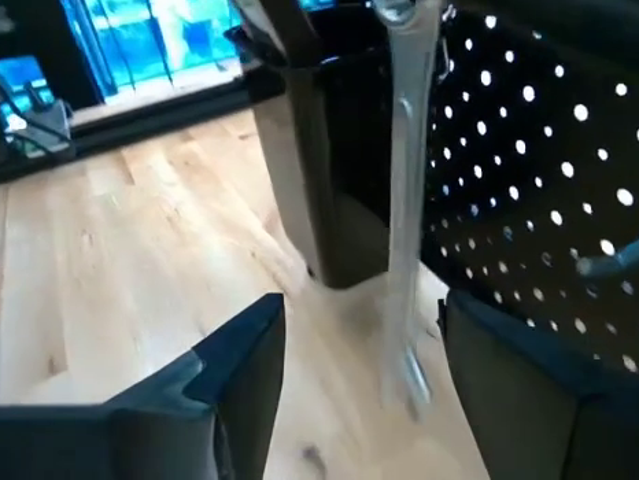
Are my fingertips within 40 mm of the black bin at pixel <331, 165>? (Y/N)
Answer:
N
